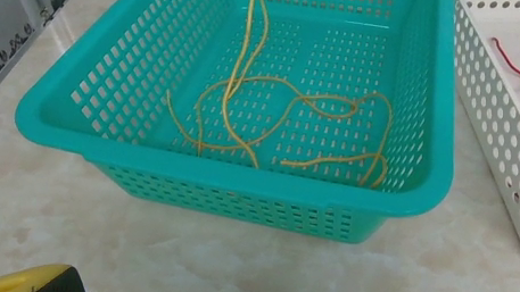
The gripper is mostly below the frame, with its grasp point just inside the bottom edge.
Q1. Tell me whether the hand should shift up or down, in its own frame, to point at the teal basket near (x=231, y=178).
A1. Down

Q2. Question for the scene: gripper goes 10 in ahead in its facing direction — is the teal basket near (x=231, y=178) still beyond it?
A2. Nope

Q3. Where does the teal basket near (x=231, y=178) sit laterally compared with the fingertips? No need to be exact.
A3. Left 0.04 m

